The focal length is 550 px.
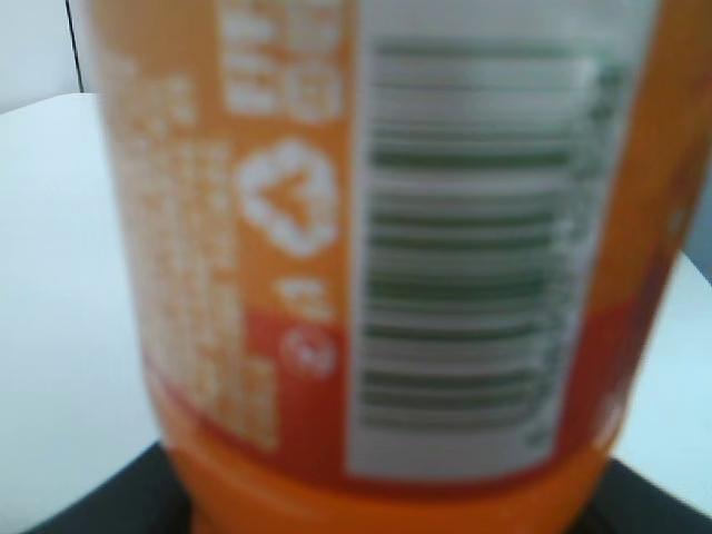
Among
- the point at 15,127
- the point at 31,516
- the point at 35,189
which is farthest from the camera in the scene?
the point at 15,127

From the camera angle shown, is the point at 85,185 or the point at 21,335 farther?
the point at 85,185

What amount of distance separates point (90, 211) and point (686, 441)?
0.344 metres

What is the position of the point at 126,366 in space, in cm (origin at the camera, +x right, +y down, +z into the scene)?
(-9.5, 4.9, 22.8)

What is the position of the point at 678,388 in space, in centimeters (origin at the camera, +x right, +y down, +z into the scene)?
(13.9, 6.0, 23.8)

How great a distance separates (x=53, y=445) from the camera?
0.626ft

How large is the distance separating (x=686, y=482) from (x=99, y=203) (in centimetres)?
35.4

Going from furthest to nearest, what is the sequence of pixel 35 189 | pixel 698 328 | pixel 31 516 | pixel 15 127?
1. pixel 15 127
2. pixel 35 189
3. pixel 698 328
4. pixel 31 516

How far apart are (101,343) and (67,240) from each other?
0.351ft

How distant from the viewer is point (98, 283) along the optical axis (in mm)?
281

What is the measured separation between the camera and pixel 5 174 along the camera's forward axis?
39.7 cm

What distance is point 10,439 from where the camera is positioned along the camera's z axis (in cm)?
19.1

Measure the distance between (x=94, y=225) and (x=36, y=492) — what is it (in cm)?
19.7

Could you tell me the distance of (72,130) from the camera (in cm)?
49.6

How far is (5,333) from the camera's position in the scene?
24.2 centimetres

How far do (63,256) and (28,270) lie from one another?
0.020 meters

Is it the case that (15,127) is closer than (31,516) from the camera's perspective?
No

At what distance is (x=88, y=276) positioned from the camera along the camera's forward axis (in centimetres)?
28.7

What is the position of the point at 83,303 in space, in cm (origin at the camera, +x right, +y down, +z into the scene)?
(-13.1, 2.6, 26.6)

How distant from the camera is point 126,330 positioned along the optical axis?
0.249 metres

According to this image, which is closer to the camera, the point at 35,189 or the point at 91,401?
the point at 91,401

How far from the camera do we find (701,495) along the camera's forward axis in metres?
0.190

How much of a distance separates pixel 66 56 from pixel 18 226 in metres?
0.371
